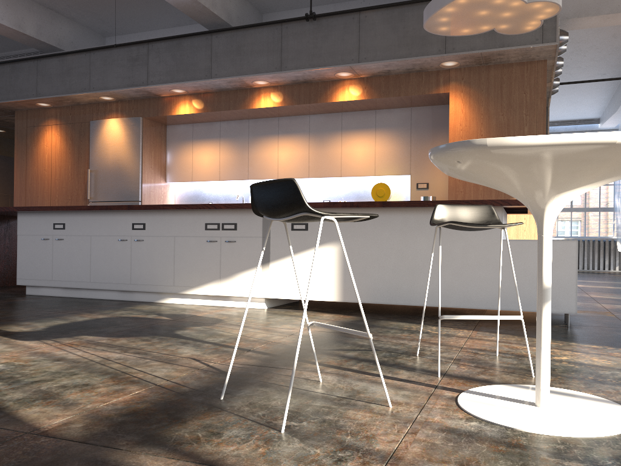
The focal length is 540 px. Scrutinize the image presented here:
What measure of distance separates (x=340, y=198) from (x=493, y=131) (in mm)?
2385

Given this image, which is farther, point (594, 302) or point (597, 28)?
point (597, 28)

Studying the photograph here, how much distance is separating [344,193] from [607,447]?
6.24 meters

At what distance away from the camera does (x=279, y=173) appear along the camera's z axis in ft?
25.5

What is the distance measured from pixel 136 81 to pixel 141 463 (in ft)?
22.7

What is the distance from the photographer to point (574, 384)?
237 cm

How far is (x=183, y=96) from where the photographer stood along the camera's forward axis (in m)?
7.69

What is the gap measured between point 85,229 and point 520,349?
14.7ft

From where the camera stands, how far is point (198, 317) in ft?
14.1

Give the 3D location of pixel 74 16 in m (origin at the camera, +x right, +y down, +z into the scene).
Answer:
(-3.89, -3.42, 8.07)

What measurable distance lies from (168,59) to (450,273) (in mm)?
5048

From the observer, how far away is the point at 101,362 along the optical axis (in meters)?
2.67

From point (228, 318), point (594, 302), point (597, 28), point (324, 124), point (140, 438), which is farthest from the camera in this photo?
point (597, 28)

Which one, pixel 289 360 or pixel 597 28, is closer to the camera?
pixel 289 360

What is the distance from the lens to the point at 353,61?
248 inches

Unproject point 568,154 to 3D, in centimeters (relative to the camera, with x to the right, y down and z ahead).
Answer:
(73, -28, 166)

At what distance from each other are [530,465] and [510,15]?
434 centimetres

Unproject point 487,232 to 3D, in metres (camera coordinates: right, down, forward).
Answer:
(1.21, -0.10, 4.22)

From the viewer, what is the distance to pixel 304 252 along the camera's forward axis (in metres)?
4.75

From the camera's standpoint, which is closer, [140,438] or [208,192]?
[140,438]

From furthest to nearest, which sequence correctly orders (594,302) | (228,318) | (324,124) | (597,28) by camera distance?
1. (597,28)
2. (324,124)
3. (594,302)
4. (228,318)

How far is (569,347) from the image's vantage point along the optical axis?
3.23 metres

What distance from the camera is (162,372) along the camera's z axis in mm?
2473
